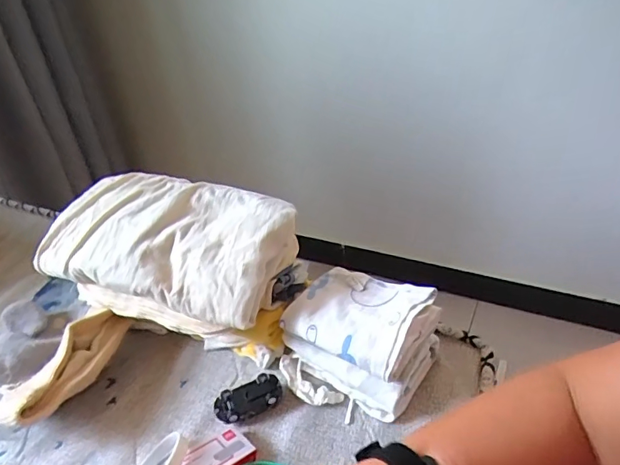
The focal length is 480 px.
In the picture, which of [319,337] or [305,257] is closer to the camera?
[319,337]

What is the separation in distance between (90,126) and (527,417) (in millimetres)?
1288

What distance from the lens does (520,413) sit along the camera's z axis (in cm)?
32.8

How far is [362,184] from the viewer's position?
101.3 centimetres

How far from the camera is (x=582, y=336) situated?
42.51 inches

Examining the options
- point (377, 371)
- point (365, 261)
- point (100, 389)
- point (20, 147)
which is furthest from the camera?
point (365, 261)

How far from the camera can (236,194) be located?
50.5 cm

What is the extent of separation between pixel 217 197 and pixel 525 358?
0.950 m

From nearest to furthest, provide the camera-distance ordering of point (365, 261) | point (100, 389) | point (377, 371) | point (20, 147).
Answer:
point (377, 371), point (100, 389), point (20, 147), point (365, 261)

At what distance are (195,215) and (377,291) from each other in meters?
0.201

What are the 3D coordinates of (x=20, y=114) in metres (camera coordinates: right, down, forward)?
(-0.670, -0.275, 1.104)

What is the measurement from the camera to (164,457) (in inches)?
17.05

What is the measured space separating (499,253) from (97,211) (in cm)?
83.7

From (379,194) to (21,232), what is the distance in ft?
2.176

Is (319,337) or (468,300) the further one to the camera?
(468,300)

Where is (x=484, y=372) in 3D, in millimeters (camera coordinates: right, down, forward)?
(168, 135, 459)

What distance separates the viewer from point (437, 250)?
1.134 meters

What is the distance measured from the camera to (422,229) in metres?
1.069

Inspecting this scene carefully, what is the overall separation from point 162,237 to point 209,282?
72mm

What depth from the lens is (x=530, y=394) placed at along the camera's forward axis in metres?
0.335

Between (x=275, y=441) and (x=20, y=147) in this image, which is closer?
(x=275, y=441)

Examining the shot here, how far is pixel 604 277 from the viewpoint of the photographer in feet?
3.225

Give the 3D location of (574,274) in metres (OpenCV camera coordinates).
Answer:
(0.556, 0.087, 1.001)
